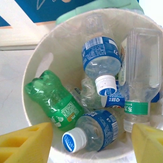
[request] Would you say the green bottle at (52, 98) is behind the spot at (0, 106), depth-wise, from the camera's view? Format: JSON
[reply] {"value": false}
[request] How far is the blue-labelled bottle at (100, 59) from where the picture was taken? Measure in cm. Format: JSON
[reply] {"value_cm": 19.8}
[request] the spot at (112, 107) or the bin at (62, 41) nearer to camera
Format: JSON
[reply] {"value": "spot at (112, 107)"}
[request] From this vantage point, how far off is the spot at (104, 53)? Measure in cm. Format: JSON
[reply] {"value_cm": 19.9}
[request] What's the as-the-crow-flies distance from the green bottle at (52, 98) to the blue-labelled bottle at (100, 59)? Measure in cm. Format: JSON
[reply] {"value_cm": 10.8}
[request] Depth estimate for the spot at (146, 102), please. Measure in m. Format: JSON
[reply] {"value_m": 0.194}
